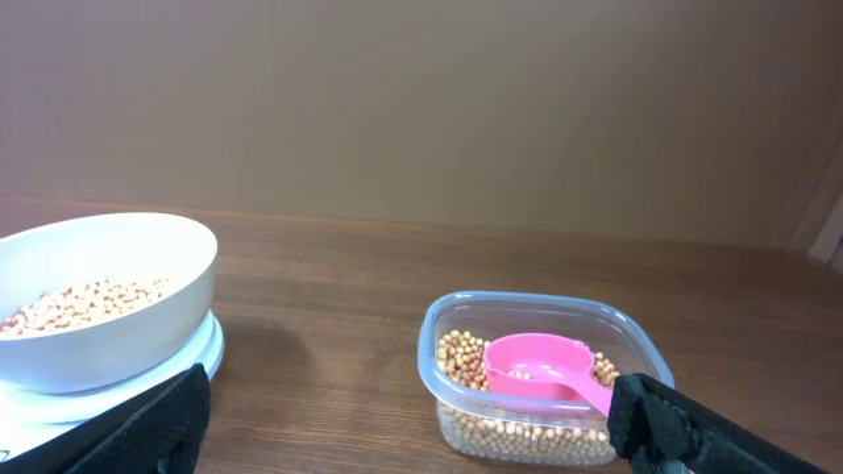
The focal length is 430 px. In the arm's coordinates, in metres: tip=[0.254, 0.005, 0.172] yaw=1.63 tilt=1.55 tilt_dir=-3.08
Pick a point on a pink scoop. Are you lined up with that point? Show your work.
Pink scoop: pixel (545, 356)
Where the gripper would land if lowered vertically: below the image
Error right in the image ~ 0.104 m
Error up in the image ~ 0.180 m
Image right, in the arm's axes = (cos(yaw), sin(yaw)) = (cos(1.63), sin(1.63)) = (-0.059, 0.998)
Image up, in the arm's axes = (-sin(yaw), cos(yaw)) = (-0.998, -0.059)
Move = error right * image right + error up * image up = 0.104 * (-0.059, 0.998) + 0.180 * (-0.998, -0.059) = (-0.186, 0.093) m
Goal = tip + move = (0.254, 0.005) + (-0.186, 0.093) = (0.068, 0.098) m
Distance to move = sqrt((-0.186)**2 + 0.093**2) = 0.208 m
Lined up (within 0.02 m)? 0.208 >= 0.02, so no
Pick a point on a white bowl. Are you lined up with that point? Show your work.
White bowl: pixel (133, 245)
Where the gripper would land if lowered vertically: below the image
Error right in the image ~ -0.241 m
Error up in the image ~ 0.256 m
Image right, in the arm's axes = (cos(yaw), sin(yaw)) = (cos(1.63), sin(1.63)) = (-0.059, 0.998)
Image up, in the arm's axes = (-sin(yaw), cos(yaw)) = (-0.998, -0.059)
Move = error right * image right + error up * image up = -0.241 * (-0.059, 0.998) + 0.256 * (-0.998, -0.059) = (-0.241, -0.256) m
Goal = tip + move = (0.254, 0.005) + (-0.241, -0.256) = (0.013, -0.251) m
Distance to move = sqrt((-0.241)**2 + (-0.256)**2) = 0.352 m
Lined up (within 0.02 m)? 0.352 >= 0.02, so no
